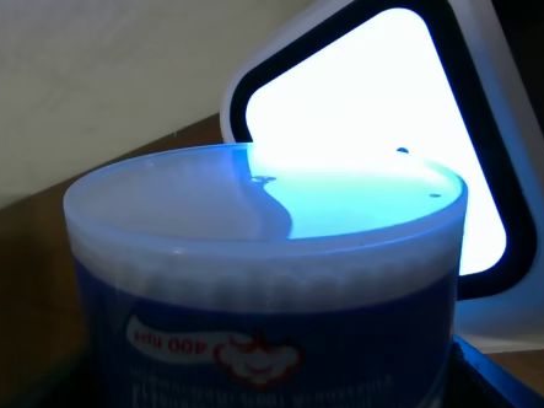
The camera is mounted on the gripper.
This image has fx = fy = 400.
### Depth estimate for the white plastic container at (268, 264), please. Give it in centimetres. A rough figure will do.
around 6cm

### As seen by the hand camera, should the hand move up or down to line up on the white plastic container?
up

